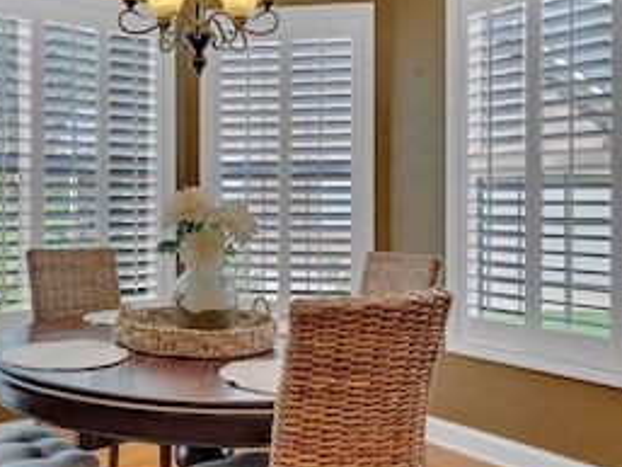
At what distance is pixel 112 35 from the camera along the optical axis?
407cm

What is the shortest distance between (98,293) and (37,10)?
5.08 ft

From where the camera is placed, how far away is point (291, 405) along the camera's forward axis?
1.60m

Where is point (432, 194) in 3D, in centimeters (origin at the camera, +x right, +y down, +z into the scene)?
(62, -21, 419)

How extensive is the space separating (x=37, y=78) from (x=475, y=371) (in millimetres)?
2695

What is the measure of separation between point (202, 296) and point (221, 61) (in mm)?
2334

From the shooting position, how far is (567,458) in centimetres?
363

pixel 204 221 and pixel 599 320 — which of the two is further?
pixel 599 320

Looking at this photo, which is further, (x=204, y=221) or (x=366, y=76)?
(x=366, y=76)

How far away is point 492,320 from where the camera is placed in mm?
3911

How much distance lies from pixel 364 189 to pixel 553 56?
48.6 inches

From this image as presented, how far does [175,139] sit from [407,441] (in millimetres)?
2942

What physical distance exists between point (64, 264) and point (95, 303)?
23 centimetres

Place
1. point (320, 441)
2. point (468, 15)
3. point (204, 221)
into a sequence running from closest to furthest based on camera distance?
point (320, 441)
point (204, 221)
point (468, 15)

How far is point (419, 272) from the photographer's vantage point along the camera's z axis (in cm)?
313

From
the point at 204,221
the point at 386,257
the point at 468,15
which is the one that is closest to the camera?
the point at 204,221

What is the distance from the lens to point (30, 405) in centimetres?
193

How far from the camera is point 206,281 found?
244 cm

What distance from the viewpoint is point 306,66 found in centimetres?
437

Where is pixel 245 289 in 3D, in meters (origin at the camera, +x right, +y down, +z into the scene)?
(-0.40, 0.32, 4.43)

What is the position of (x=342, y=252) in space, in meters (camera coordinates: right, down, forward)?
(0.16, 0.11, 4.38)

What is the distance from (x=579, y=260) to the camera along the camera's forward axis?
11.6 ft

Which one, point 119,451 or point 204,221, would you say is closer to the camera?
point 204,221
